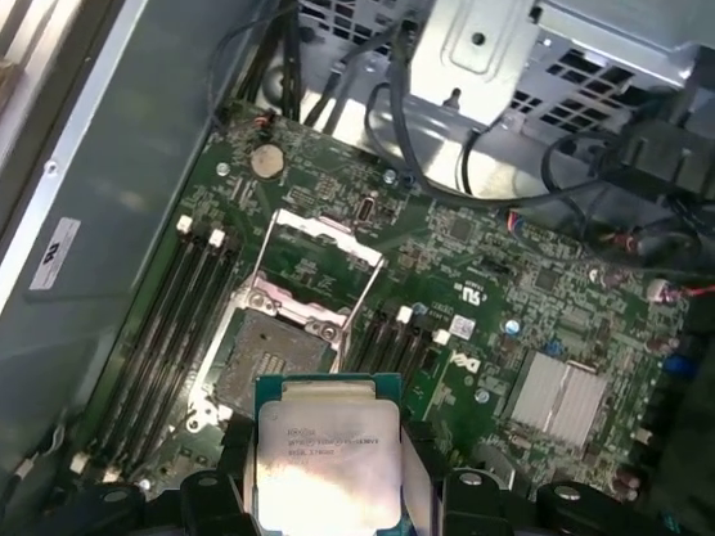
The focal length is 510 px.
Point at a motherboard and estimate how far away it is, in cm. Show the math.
Location: (301, 260)
Edges: (144, 280), (635, 489)
Apparent span = √((635 − 144)² + (489 − 280)²) = 534 px
Physical span ≈ 30.8 cm
Distance from the camera = focal length × physical span ÷ apparent span = 510 × 30.8 ÷ 534 = 29.4 cm
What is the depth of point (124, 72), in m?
0.17
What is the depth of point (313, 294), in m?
0.30
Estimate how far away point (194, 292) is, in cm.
30.0
